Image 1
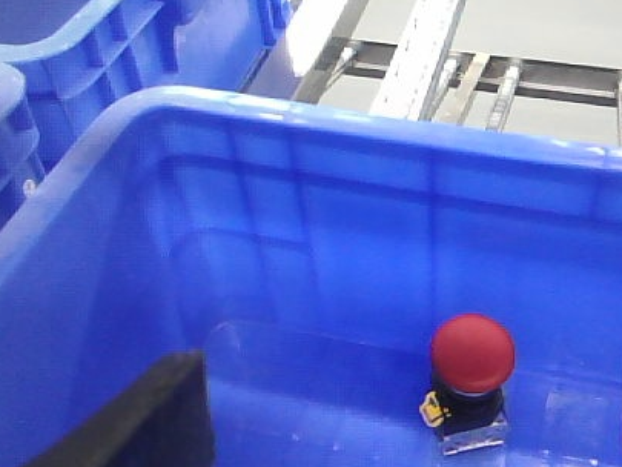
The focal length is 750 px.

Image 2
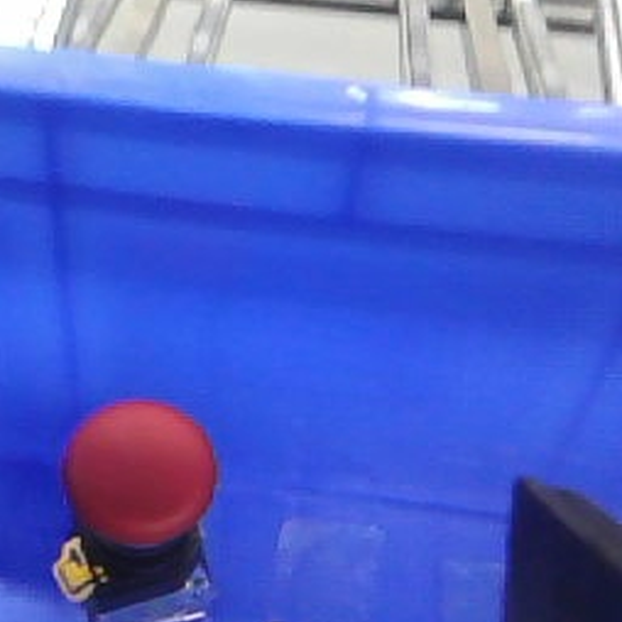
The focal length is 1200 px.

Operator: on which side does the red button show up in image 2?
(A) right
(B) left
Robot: B
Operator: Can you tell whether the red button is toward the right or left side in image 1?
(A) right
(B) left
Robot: A
